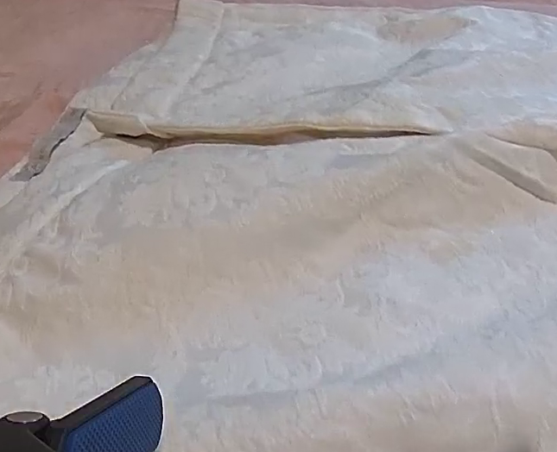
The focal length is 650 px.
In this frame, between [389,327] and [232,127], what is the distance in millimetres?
121

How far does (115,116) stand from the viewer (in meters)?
0.295

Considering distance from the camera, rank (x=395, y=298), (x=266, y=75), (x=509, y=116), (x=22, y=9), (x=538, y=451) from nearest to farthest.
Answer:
(x=538, y=451) → (x=395, y=298) → (x=509, y=116) → (x=266, y=75) → (x=22, y=9)

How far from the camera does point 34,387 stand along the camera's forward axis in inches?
7.62

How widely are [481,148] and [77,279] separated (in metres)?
0.164

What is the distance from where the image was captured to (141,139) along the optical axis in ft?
0.917

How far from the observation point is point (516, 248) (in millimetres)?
208

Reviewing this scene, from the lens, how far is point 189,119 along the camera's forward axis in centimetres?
28.8

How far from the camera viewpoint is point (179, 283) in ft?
0.729

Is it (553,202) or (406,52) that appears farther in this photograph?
(406,52)

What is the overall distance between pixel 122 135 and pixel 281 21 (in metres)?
0.181

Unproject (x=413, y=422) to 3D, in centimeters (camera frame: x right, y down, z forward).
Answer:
(3.4, 5.2, 16.3)

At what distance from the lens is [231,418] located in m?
0.168

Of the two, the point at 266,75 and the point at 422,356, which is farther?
the point at 266,75

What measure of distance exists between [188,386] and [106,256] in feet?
0.227

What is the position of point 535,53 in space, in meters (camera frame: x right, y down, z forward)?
(0.140, -0.097, 0.332)

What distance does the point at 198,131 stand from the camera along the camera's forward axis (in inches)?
10.93

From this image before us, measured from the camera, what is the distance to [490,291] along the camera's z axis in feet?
0.641

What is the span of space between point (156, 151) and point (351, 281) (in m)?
0.108

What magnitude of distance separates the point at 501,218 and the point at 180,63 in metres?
0.219

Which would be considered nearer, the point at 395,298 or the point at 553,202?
the point at 395,298

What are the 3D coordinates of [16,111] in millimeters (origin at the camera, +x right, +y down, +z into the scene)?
(-158, -68, 363)

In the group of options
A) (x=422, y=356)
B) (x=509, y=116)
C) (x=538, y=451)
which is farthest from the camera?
(x=509, y=116)
